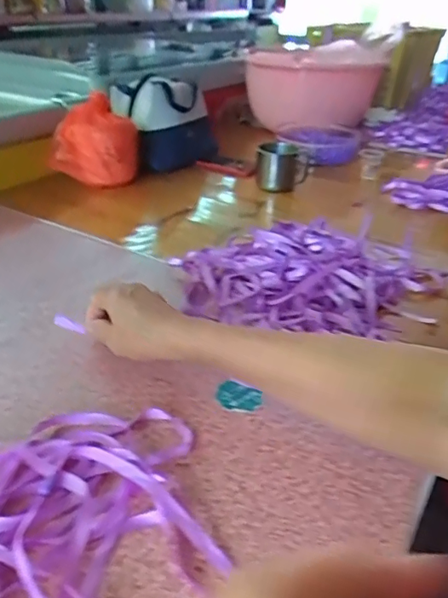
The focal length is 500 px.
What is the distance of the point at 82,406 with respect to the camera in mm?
469

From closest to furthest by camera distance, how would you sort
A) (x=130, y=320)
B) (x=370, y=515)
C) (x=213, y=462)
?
(x=370, y=515) → (x=213, y=462) → (x=130, y=320)

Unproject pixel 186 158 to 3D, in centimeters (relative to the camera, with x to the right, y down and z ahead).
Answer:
(-8.0, -30.3, 108.7)

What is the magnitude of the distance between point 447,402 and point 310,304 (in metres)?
0.28

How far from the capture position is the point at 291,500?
38.3 cm

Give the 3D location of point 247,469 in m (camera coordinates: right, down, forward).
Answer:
(0.019, 0.138, 0.407)

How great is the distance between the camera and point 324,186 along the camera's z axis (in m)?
0.94

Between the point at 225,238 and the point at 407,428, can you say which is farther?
the point at 225,238

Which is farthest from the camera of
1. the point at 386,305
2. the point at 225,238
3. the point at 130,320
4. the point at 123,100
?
the point at 123,100

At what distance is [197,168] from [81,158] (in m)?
0.25

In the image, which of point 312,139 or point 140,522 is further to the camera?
point 312,139

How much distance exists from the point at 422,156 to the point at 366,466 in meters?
0.92

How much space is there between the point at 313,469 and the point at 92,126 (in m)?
0.78

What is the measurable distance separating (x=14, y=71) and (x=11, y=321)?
963 mm

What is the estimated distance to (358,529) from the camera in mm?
364

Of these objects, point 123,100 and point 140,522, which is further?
point 123,100

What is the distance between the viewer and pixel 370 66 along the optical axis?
116.1 centimetres

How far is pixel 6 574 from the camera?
1.054 feet

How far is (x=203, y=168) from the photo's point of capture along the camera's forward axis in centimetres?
107.3

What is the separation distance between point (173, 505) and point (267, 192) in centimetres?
71.7

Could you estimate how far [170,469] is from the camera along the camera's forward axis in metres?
0.41

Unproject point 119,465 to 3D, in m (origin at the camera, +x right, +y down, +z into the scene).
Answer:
(-0.081, 0.129, 0.389)

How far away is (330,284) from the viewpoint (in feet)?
2.00
